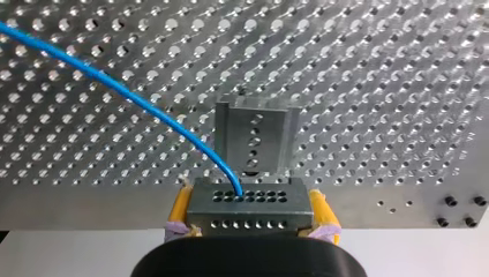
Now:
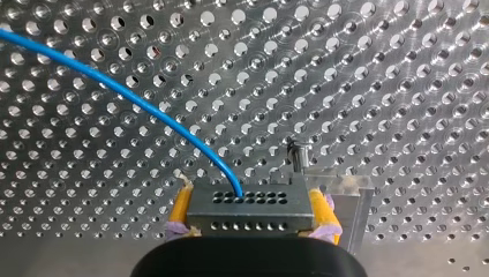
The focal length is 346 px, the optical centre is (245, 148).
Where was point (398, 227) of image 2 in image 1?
[334, 172]
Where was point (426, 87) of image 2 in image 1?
[357, 41]
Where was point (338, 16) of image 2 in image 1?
out of view
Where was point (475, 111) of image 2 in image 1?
[398, 64]
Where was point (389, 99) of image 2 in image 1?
[326, 52]
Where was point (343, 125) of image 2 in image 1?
[287, 75]
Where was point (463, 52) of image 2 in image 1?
[388, 10]
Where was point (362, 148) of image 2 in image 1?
[304, 97]
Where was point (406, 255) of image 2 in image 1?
[342, 198]
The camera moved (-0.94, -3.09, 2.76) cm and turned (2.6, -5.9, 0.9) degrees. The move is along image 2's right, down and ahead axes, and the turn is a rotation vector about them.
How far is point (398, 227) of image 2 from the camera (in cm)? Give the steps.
Same point in image 1: (334, 172)
Lens distortion: small
Without the rotation = (334, 172) rotated by (-2.6, 5.9, -0.9) degrees = (374, 187)
Disparity in y = 187 - 227 = -40 px
Pixels from centre = 187 - 148 = 39 px
Depth = (focal length * move down - pixels from centre * move ahead) / disparity = (346 * (-3.09) - 39 * 2.76) / (-40) = (-1069.14 - 107.64) / (-40) = -1176.78 / (-40) = 29.4 cm
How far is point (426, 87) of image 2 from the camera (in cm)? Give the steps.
Same point in image 1: (357, 41)
Lens distortion: small
Without the rotation = (357, 41) rotated by (-2.6, 5.9, -0.9) degrees = (394, 52)
Disparity in y = 52 - 87 = -35 px
Pixels from centre = 52 - 148 = -96 px
Depth = (focal length * move down - pixels from centre * move ahead) / disparity = (346 * (-3.09) - (-96) * 2.76) / (-35) = (-1069.14 - (-264.96)) / (-35) = -804.18 / (-35) = 23.0 cm
